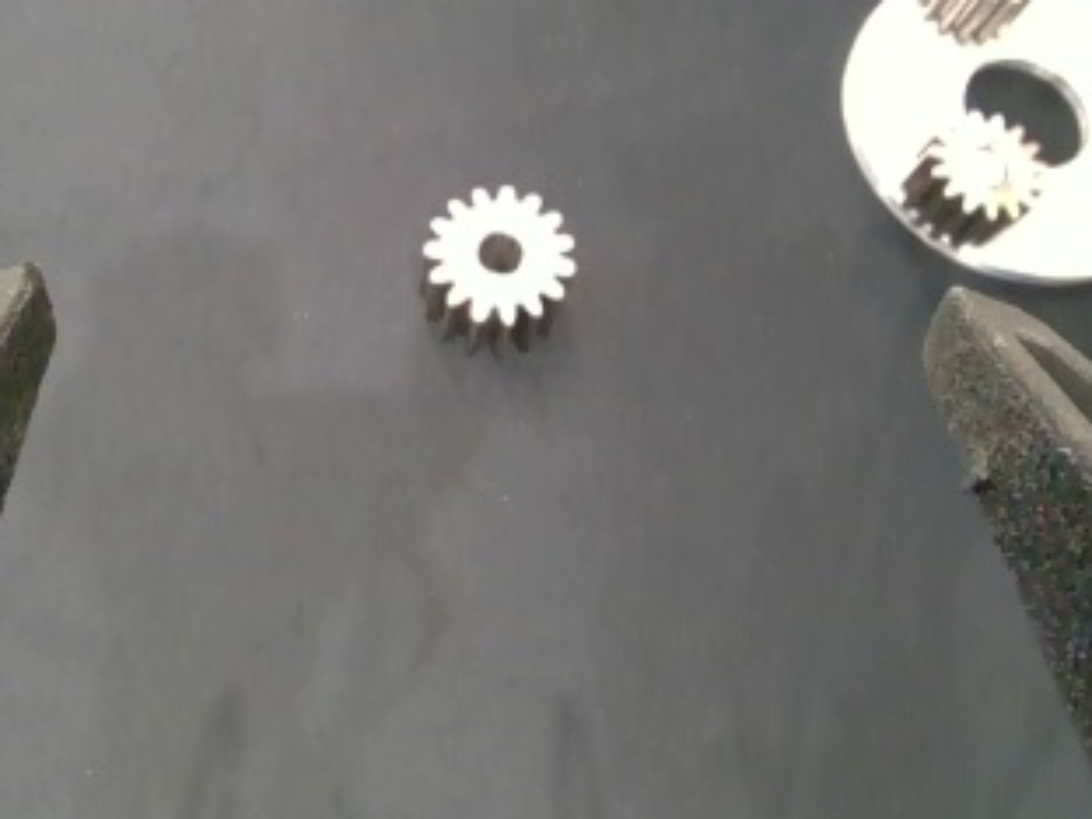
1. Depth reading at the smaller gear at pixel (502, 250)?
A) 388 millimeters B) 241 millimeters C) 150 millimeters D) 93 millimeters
A
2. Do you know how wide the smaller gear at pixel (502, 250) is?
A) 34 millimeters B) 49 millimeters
B
